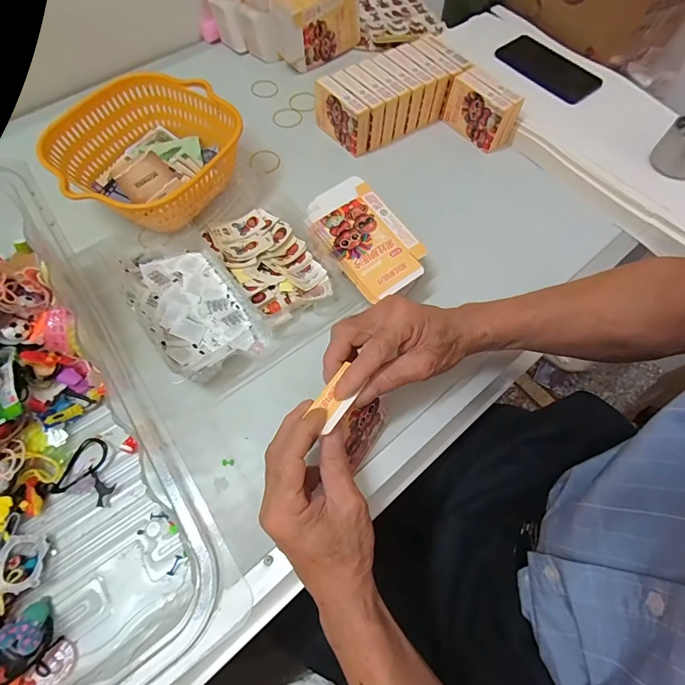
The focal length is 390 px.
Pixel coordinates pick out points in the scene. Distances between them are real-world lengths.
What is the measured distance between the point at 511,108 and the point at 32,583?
28.98 inches

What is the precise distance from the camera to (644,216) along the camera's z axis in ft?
1.635

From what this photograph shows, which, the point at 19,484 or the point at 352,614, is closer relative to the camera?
the point at 352,614

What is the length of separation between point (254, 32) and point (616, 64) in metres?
0.692

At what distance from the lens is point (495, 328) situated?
1.144ft

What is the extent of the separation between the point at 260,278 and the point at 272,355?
9.2 centimetres

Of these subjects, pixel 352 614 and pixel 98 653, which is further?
pixel 98 653

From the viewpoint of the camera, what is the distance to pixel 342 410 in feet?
1.025

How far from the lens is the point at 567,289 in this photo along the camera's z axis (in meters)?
0.371

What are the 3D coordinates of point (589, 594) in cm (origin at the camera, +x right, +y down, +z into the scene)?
(16.7, 17.1, 26.3)

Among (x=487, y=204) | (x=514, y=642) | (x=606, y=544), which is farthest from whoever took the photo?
(x=487, y=204)

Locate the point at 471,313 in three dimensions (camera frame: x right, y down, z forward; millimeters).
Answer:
(119, -27, 357)

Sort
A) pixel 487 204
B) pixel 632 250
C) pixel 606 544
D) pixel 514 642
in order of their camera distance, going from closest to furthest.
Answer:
pixel 606 544, pixel 514 642, pixel 632 250, pixel 487 204

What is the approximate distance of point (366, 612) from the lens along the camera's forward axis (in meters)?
0.274

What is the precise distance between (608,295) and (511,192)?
30.5cm

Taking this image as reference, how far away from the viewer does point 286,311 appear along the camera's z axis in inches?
17.42

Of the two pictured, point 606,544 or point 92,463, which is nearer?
point 606,544

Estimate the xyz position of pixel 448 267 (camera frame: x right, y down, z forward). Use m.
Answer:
(0.184, -0.131, 0.675)

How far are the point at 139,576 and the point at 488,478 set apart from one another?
0.373m

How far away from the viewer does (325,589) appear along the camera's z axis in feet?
0.904

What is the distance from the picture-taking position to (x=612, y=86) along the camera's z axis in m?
0.607

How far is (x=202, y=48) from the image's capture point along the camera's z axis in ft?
2.235

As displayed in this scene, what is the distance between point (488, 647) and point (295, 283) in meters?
0.439
